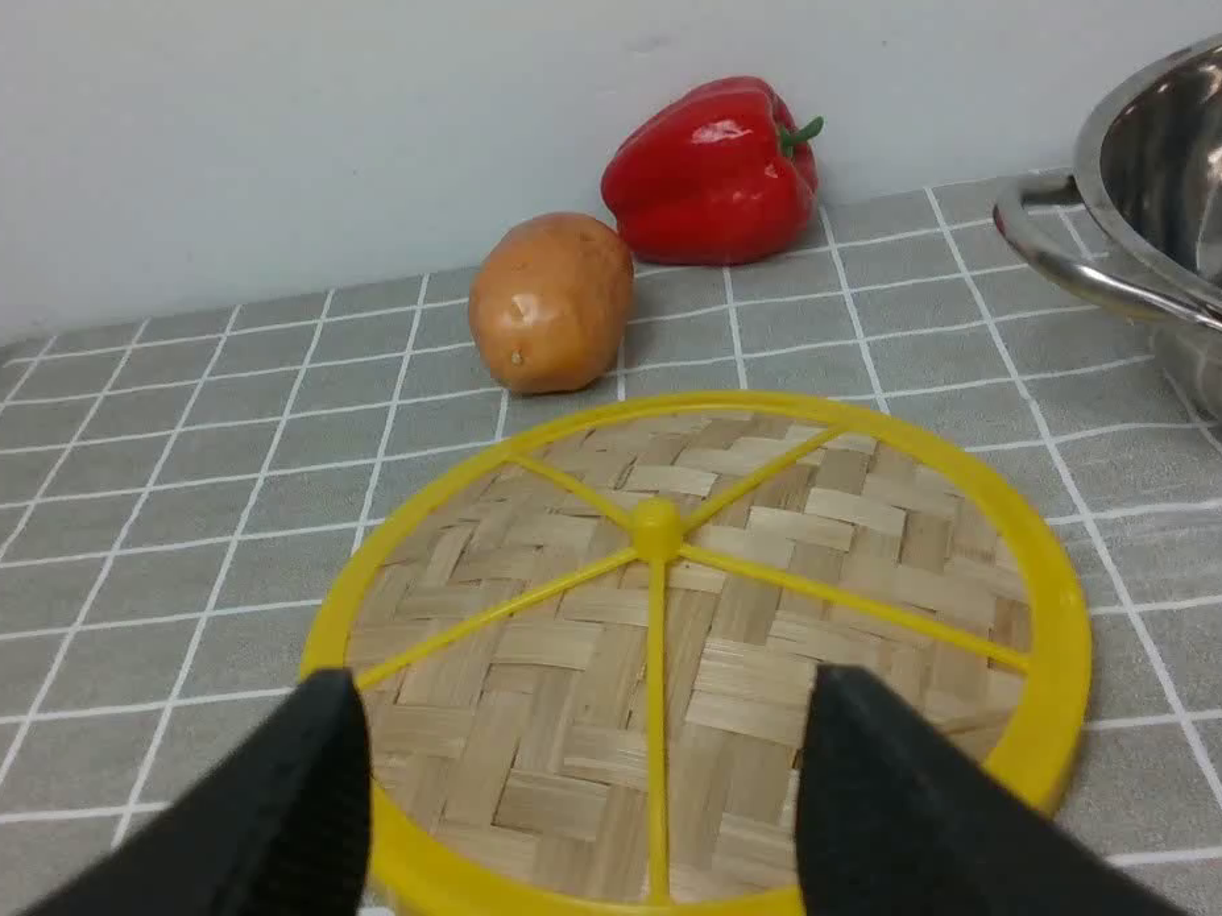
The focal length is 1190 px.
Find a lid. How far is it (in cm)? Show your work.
Pixel: (585, 617)
Edge pixels: (307, 653), (1089, 653)
Span in pixels = 1089 - 307 = 782 px
Actual span ≈ 21.5 cm
Depth = focal length × actual span / span in pixels = 1190 × 21.5 / 782 = 32.7 cm
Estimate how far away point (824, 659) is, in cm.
30.1
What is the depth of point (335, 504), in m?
0.444
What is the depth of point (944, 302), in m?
0.474
